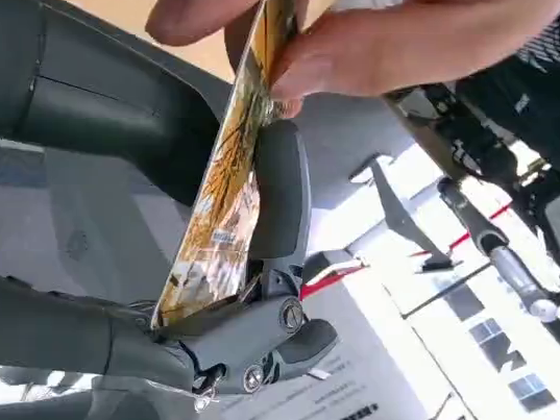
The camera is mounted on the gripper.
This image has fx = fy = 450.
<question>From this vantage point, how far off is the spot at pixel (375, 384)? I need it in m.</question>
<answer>5.139 m.</answer>
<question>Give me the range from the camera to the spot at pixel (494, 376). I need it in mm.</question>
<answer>5442 mm.</answer>
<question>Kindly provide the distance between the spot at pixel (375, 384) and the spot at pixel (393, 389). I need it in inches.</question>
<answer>7.8 in.</answer>
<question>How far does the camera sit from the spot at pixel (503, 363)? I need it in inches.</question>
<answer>213.6 in.</answer>
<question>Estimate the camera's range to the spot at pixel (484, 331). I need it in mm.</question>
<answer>5554 mm.</answer>
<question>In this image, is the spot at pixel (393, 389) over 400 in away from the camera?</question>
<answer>No.</answer>
